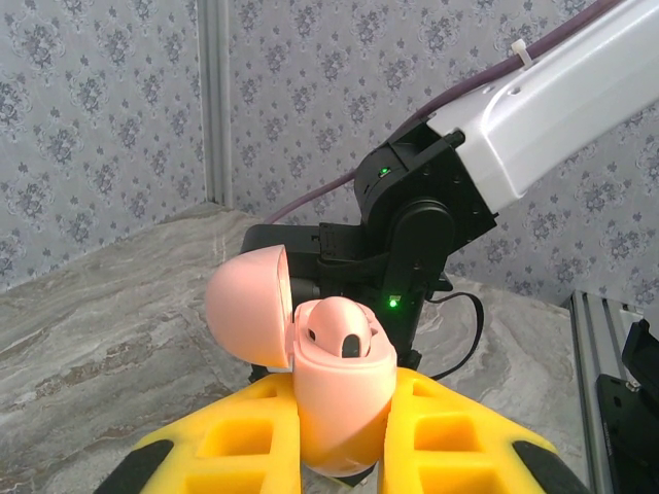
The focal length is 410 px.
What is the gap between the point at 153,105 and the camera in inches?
27.69

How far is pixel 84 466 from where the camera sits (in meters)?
0.339

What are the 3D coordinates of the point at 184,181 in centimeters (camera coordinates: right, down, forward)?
(-30.5, -13.4, 82.1)

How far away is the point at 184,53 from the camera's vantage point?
0.732 metres

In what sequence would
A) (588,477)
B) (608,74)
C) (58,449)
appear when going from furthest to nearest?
(588,477) → (58,449) → (608,74)

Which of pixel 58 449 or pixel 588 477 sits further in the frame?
pixel 588 477

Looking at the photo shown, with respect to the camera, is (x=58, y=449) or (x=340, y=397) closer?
(x=340, y=397)

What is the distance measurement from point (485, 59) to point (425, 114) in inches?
16.82

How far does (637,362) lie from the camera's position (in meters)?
0.357

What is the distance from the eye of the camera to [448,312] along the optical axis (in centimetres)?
58.7

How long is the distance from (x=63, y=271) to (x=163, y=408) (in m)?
0.319

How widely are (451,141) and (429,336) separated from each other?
0.374 meters

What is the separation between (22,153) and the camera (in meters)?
0.532

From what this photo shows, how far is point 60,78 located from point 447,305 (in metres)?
0.635

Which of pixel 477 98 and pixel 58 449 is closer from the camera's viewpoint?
pixel 477 98

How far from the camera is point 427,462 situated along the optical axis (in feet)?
0.188

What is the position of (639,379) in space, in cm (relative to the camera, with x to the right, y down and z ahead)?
(27.6, 11.9, 36.1)

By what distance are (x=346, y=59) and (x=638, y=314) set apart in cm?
62.9

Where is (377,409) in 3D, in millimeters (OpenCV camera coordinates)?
(8, 29, 73)

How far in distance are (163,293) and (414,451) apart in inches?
22.07

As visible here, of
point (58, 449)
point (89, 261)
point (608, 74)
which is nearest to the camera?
point (608, 74)

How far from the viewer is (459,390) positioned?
45.6cm

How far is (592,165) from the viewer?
1.956 feet
